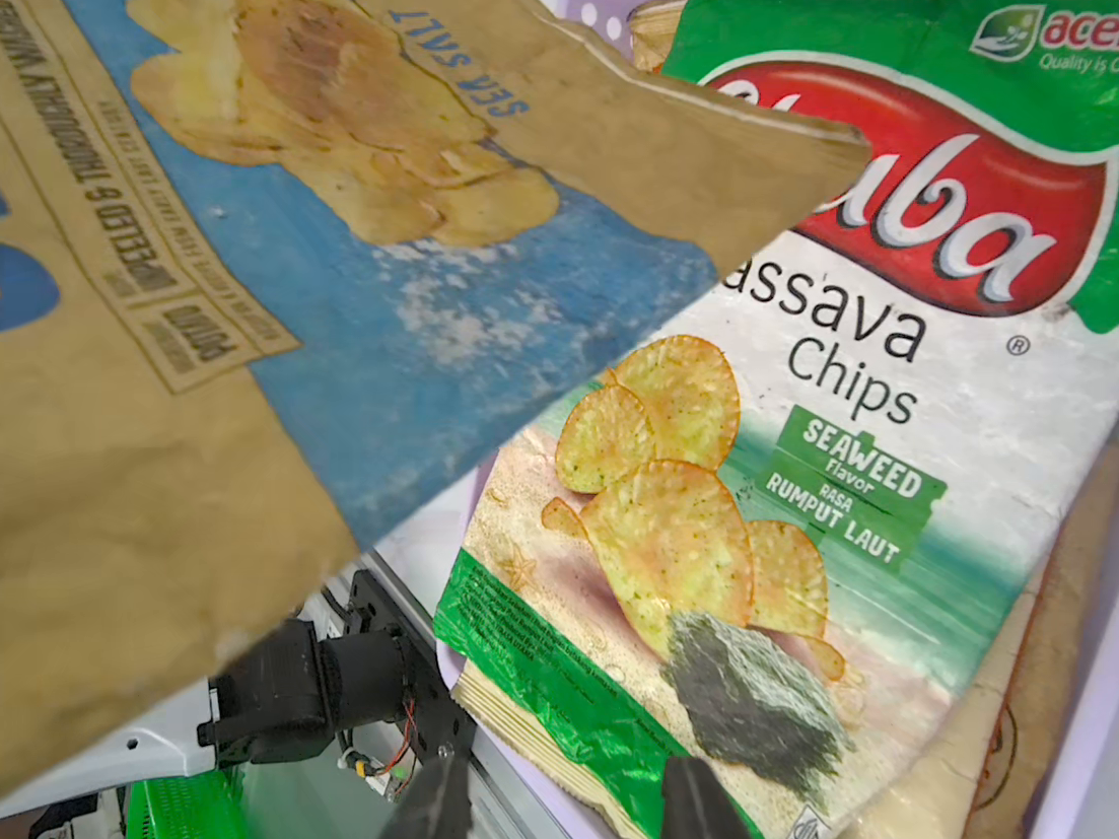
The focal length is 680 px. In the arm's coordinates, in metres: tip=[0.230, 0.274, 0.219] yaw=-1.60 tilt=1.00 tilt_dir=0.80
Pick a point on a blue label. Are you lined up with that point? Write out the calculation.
Blue label: pixel (57, 146)
Going straight down, the gripper lands at: (959, 660)
Error right in the picture ≈ -0.047 m
Error up in the picture ≈ 0.087 m
Picture right, in the arm's axes = (cos(yaw), sin(yaw)) = (cos(-1.60), sin(-1.60)) = (-0.029, -1.000)
Picture up, in the arm's axes = (-sin(yaw), cos(yaw)) = (1.000, -0.029)
Move = error right * picture right + error up * picture up = -0.047 * (-0.029, -1.000) + 0.087 * (1.000, -0.029) = (0.088, 0.044) m
Target = tip + move = (0.230, 0.274) + (0.088, 0.044) = (0.318, 0.318) m
Distance to move = sqrt(0.088^2 + 0.044^2) = 0.098 m
Lined up (within 0.02 m)? 0.098 >= 0.02, so no
